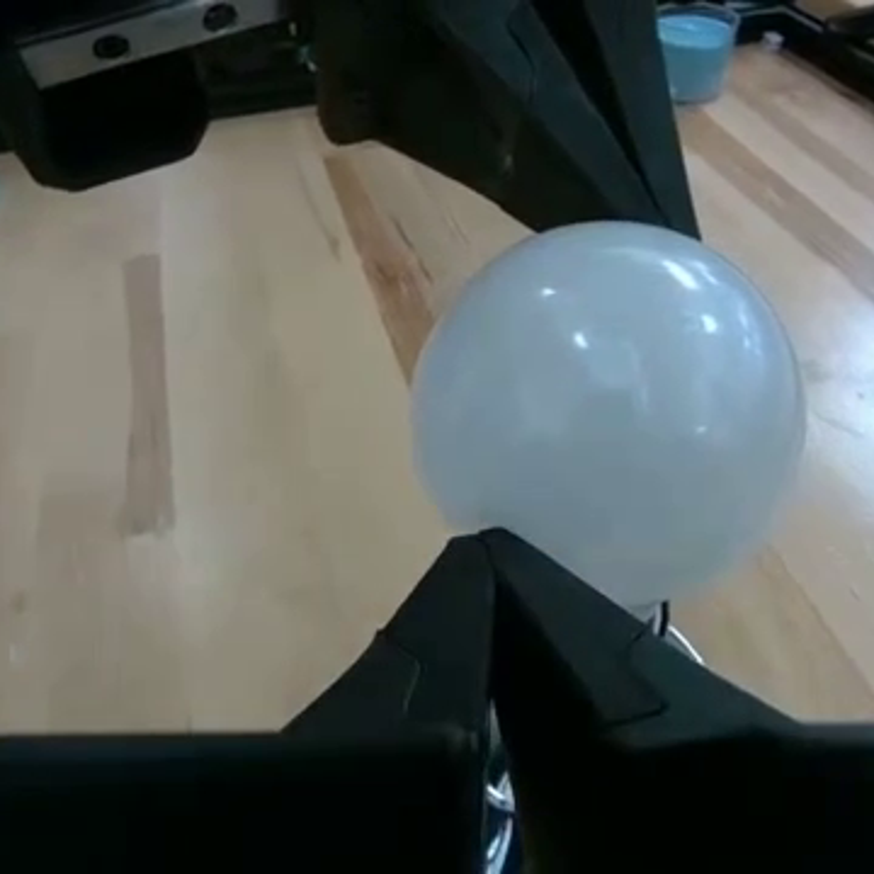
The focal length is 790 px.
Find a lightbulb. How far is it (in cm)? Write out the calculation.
Position in the image: (608, 411)
Edges: (442, 321), (789, 484)
Size in pixels = √((789 − 442)² + (484 − 321)²) = 383 px
Actual size ≈ 6.3 cm
Distance = focal length × actual size / size in pixels = 790 × 6.3 / 383 = 13.0 cm
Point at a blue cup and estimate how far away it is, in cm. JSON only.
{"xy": [697, 52], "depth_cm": 45.7}
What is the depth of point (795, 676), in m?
0.222
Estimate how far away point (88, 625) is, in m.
0.239
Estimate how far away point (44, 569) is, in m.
0.254
